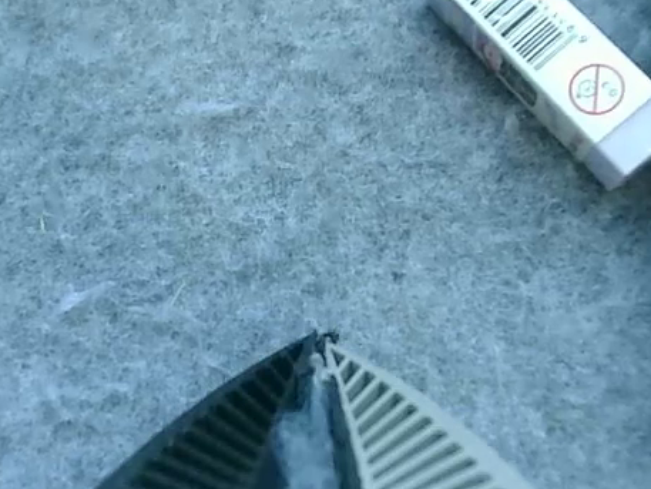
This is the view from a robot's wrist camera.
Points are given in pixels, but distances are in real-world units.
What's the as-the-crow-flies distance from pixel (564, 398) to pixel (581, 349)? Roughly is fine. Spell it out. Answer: One centimetre
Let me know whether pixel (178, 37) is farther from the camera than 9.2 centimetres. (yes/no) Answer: Yes
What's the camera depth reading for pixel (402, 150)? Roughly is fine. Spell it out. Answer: Fourteen centimetres
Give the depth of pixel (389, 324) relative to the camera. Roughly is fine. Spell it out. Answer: Thirteen centimetres
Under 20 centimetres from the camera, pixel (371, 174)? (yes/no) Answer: Yes
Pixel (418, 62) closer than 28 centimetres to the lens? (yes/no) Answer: Yes
